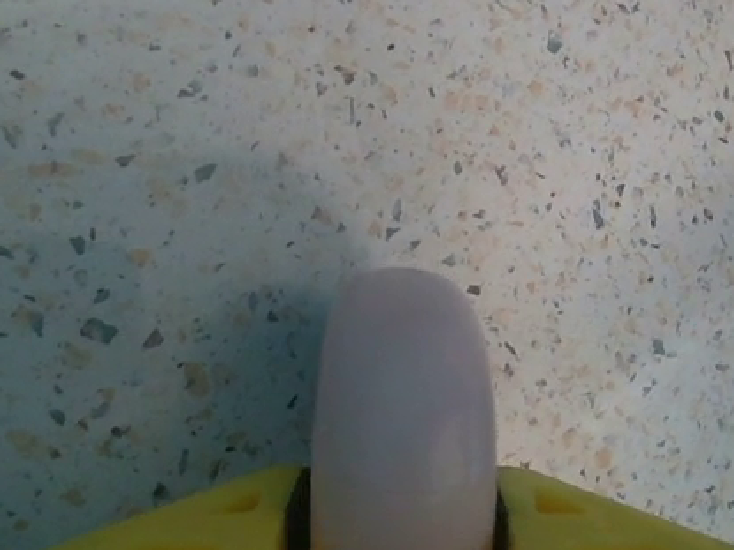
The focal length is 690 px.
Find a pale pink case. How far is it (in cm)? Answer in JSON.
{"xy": [404, 412], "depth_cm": 7.7}
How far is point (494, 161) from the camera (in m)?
0.13
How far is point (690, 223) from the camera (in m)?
0.16
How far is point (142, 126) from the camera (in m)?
0.10
